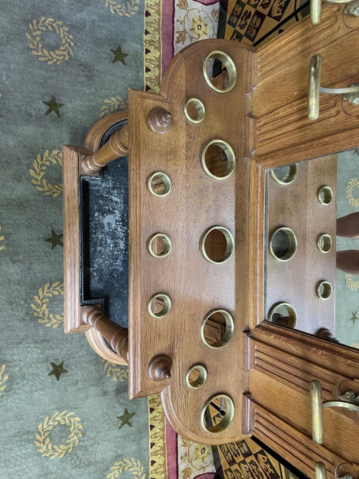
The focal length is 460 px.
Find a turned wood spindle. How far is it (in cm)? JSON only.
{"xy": [108, 330], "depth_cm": 129.7}
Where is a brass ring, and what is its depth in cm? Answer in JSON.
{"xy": [227, 65], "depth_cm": 102.2}
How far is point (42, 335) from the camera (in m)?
1.572
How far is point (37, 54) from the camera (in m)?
1.545
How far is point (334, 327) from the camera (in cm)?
90.0
